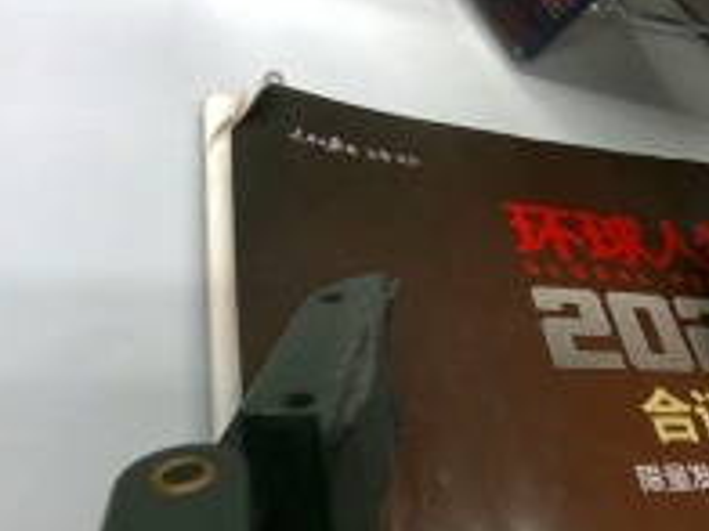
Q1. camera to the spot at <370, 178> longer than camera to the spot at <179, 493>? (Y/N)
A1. Y

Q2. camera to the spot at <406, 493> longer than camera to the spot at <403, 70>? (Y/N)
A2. N

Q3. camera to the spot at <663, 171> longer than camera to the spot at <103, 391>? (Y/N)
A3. Y

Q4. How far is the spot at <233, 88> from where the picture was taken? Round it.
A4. ~0.21 metres

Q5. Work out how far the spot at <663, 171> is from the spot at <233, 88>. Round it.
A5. ~0.12 metres

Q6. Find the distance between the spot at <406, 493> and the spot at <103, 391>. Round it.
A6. ~0.05 metres

